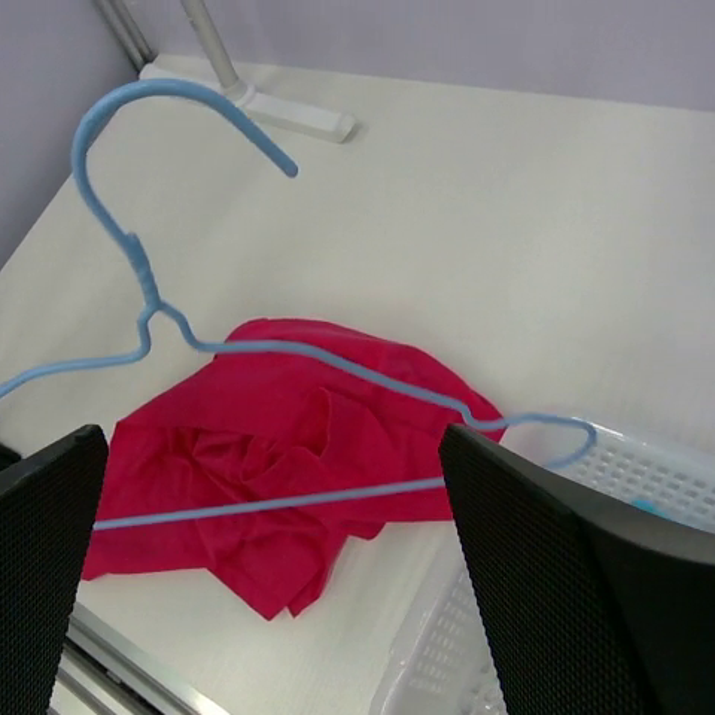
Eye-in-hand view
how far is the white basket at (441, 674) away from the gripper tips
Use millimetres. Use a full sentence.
Distance from the claw tips to the white basket at (441, 674) is estimated at 341 millimetres.
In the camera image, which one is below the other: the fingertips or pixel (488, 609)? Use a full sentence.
Pixel (488, 609) appears below the fingertips in the camera image.
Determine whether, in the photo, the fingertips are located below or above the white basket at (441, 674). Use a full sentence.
The fingertips appear above the white basket at (441, 674) in the photo.
